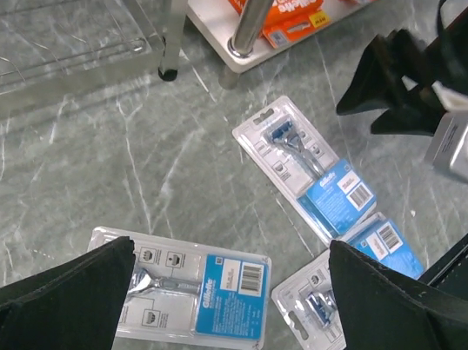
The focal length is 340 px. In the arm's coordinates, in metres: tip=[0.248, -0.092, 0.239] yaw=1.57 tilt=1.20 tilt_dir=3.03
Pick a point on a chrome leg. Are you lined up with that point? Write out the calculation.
Chrome leg: at (170, 8)
Spot straight below the gripper: (180, 283)
Offset right in the picture: about -0.036 m
Offset up in the picture: about 0.250 m
Picture right, in the arm's axes = (cos(yaw), sin(yaw)) = (cos(1.57), sin(1.57)) = (0.001, 1.000)
Picture up, in the arm's axes = (-sin(yaw), cos(yaw)) = (-1.000, 0.001)
Move = offset right * picture right + offset up * picture up = -0.036 * (0.001, 1.000) + 0.250 * (-1.000, 0.001) = (-0.250, -0.036) m
New position = tip + move = (0.248, -0.092) + (-0.250, -0.036) = (-0.002, -0.128) m
Distance to move = sqrt((-0.250)^2 + (-0.036)^2) = 0.253 m
Lined up (within 0.02 m)? 0.253 >= 0.02, so no
